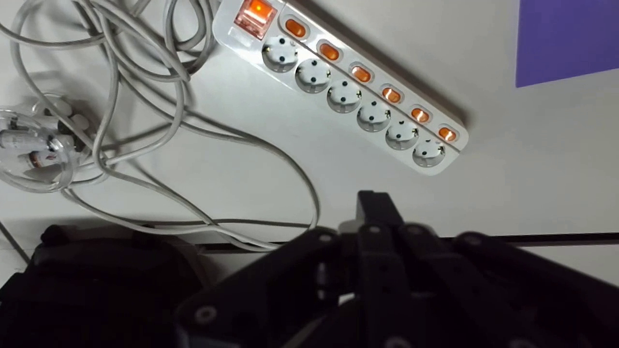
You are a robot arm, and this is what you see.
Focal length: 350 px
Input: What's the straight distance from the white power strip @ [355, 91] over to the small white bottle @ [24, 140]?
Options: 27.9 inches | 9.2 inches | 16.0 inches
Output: 16.0 inches
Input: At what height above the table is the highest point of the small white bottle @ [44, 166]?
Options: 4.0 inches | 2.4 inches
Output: 2.4 inches
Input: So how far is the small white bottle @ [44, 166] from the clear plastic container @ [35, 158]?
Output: 0.6 inches
